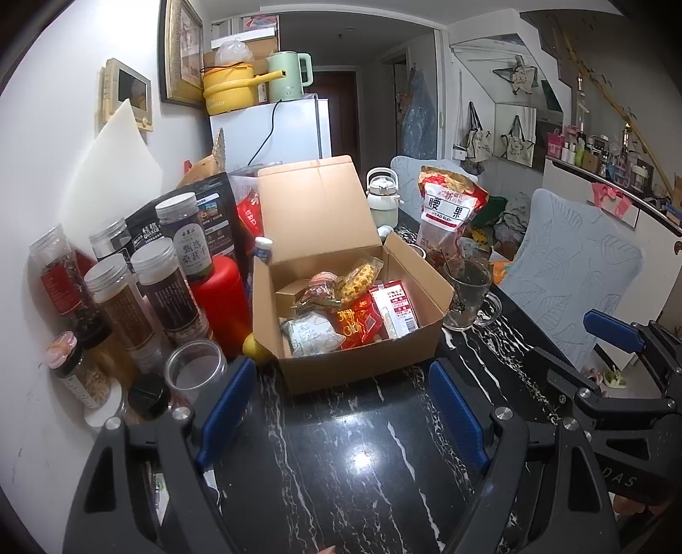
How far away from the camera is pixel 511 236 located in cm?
175.3

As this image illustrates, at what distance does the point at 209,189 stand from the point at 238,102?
72.9cm

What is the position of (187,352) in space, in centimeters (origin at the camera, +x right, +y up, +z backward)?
(-19.9, -8.4, -29.3)

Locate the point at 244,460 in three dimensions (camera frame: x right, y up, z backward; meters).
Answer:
(-0.124, -0.223, -0.269)

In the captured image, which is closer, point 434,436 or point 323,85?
point 434,436

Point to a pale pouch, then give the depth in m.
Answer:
[311,337], 0.389 m

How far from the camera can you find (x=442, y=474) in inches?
9.48

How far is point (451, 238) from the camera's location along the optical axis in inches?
20.01

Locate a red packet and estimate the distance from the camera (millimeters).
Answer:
(355, 326), 422 millimeters

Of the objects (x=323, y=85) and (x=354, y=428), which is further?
(x=323, y=85)

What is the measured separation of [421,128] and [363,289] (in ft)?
6.952

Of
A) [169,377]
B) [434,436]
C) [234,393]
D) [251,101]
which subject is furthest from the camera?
[251,101]

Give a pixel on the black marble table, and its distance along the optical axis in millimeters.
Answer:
[350, 460], 273 millimeters

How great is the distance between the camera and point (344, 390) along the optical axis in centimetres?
36.1

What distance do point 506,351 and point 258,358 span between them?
0.418 m

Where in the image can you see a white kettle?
(382, 200)

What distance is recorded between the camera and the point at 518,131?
1767 millimetres

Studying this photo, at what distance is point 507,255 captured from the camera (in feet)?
5.788

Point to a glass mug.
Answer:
(466, 293)

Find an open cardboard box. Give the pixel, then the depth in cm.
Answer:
(362, 363), 34.1 cm

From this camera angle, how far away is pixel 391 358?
35.5 centimetres

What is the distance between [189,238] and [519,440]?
0.361 metres

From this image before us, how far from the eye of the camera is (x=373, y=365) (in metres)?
0.352
